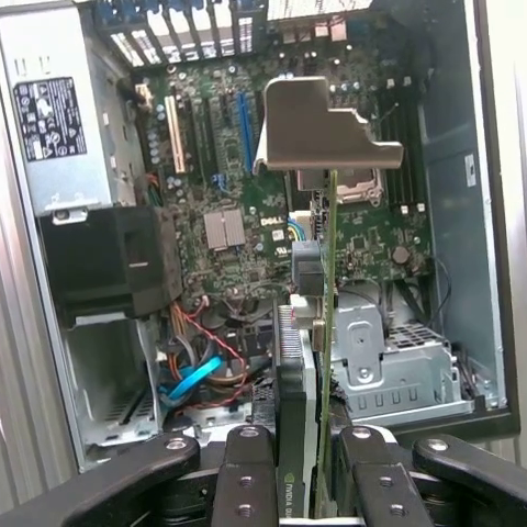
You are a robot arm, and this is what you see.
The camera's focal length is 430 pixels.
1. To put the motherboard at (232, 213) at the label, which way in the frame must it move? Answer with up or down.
up
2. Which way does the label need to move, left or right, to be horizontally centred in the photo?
right
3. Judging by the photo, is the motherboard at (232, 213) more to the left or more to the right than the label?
right
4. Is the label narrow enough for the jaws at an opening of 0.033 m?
no
